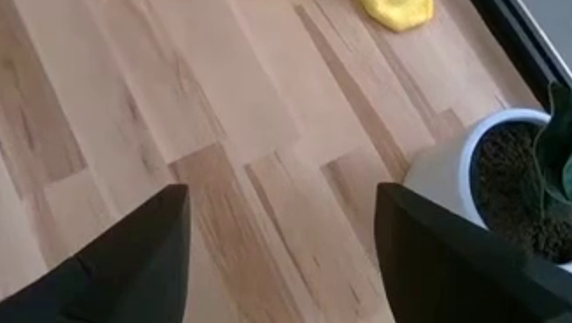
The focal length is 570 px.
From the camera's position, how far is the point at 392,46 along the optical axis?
42.8 cm

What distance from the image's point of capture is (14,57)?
0.35 m

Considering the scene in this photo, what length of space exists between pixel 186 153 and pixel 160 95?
0.04 m

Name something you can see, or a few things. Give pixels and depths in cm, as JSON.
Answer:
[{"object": "white pot", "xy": [506, 188], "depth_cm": 33.9}]

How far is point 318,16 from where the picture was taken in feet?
1.37

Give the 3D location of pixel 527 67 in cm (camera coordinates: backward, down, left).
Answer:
(-44.7, -7.3, -18.4)

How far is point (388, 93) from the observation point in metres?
0.41

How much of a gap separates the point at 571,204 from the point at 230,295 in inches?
7.53

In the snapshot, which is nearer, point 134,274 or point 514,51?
point 134,274

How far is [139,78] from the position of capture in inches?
14.44

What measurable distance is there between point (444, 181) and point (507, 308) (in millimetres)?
287

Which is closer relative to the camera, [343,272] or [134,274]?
[134,274]

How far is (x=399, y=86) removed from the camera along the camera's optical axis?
1.377ft

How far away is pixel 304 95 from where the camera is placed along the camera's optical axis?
396mm

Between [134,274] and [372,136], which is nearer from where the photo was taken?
[134,274]

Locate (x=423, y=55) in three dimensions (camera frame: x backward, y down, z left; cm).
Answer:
(-43.3, -8.1, -10.3)

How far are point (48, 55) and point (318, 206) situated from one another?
202 mm

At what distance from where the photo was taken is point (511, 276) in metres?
0.07
